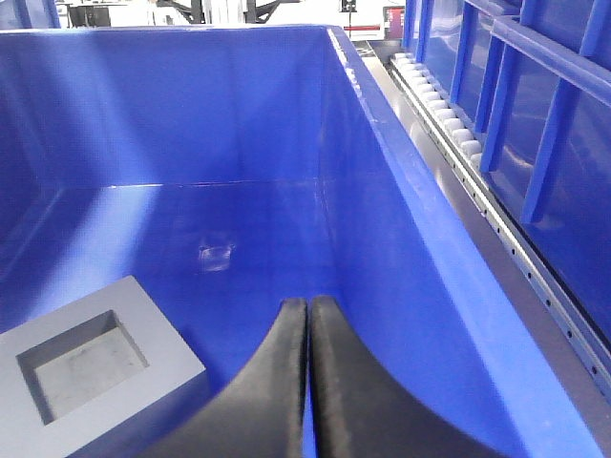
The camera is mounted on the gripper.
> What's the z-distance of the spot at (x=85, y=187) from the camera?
532 millimetres
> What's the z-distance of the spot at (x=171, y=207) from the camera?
503 millimetres
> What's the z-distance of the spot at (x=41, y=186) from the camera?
517 millimetres
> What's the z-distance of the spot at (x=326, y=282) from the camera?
404 millimetres
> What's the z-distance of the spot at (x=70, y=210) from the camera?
498 millimetres
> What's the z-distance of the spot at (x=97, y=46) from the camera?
452 millimetres
